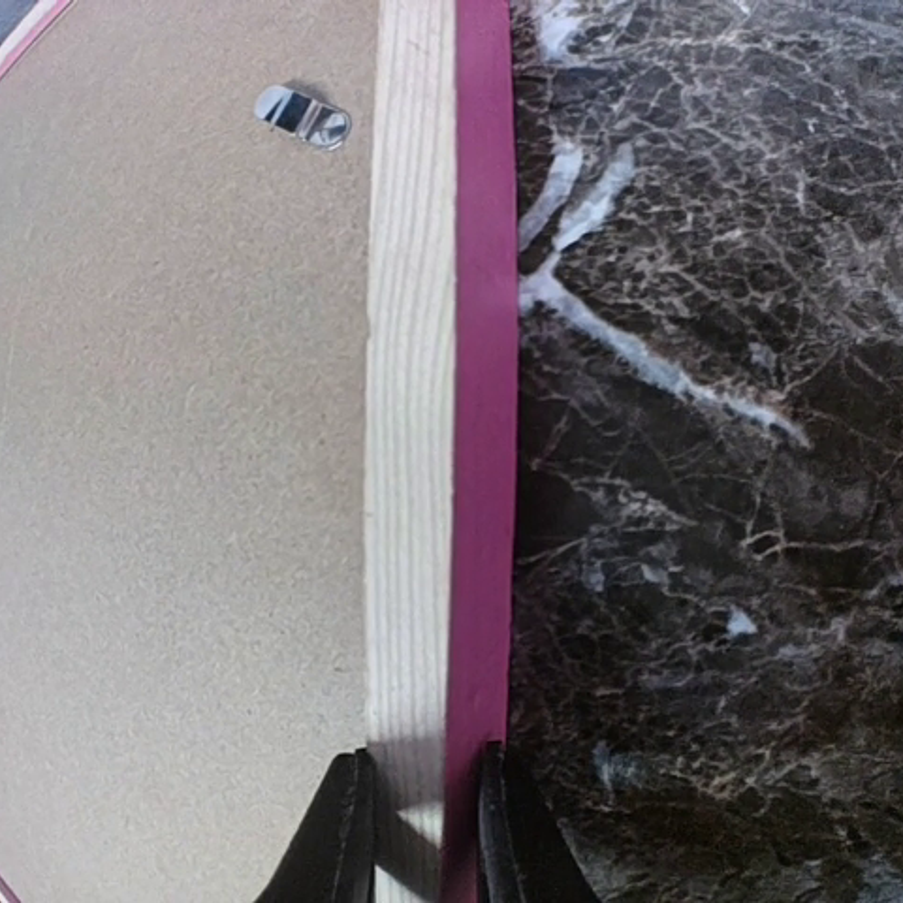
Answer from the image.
Q: How far forward until the jaws are level with the small metal clip at (298, 113)? Tell me briefly.
A: Close to 66 millimeters.
Q: Gripper pointing at the small metal clip at (298, 113) with under 50 millimeters of offset from its axis? True or false?
A: False.
